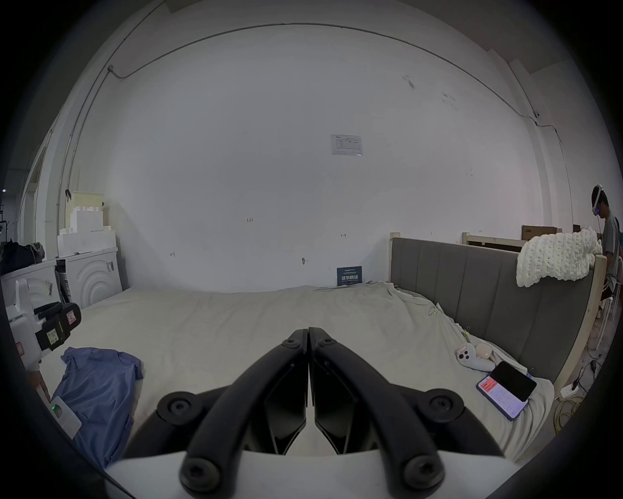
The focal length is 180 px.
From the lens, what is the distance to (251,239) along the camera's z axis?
117.5cm

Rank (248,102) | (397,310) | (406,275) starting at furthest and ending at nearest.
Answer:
(248,102), (406,275), (397,310)

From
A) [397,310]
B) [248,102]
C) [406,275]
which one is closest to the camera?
[397,310]

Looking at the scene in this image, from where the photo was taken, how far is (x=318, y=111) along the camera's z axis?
1108 millimetres

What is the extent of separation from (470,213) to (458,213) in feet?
0.690

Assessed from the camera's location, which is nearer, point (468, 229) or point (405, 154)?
point (405, 154)

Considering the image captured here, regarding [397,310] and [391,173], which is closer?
[397,310]

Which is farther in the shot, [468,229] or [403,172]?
[468,229]

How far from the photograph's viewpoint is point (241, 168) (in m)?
1.113

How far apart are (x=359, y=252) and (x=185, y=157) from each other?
146.8 cm

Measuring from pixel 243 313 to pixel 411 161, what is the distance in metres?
1.543

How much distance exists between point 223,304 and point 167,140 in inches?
53.85

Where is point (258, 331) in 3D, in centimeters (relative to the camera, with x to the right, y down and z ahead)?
(-20.6, 31.3, 64.9)

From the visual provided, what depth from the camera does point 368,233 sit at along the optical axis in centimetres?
123.9

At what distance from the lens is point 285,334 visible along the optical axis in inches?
24.87

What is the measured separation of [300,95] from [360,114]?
485 millimetres

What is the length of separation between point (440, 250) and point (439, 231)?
817mm

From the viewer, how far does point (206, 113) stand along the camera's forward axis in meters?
1.019

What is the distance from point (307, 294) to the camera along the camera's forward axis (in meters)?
1.059

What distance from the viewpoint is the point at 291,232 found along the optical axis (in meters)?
1.194

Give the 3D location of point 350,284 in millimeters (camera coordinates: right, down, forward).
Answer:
(273, 244, 1263)

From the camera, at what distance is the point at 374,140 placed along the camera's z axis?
3.835 feet

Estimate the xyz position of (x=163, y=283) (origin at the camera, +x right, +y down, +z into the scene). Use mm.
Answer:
(-1173, 267, 1138)
